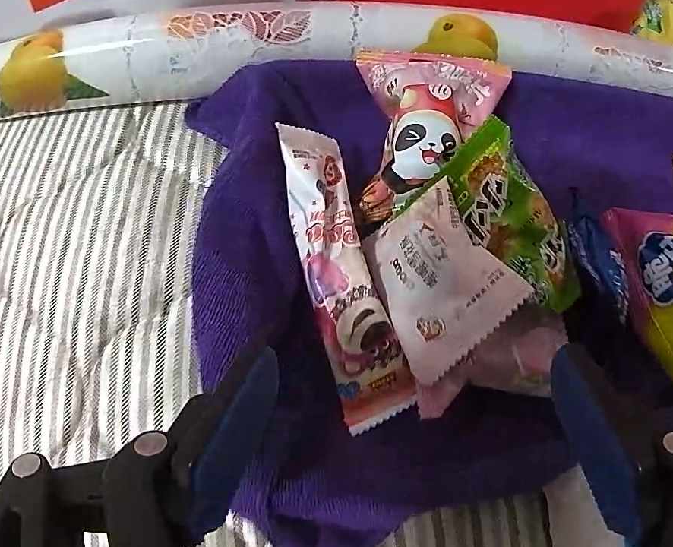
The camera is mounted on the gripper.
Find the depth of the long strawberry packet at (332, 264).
The camera is 183 millimeters from the long strawberry packet at (332, 264).
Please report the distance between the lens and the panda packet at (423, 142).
Somewhere near 191 millimeters.
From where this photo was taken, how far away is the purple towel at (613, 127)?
Roughly 254 millimeters.
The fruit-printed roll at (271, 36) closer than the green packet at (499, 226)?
No
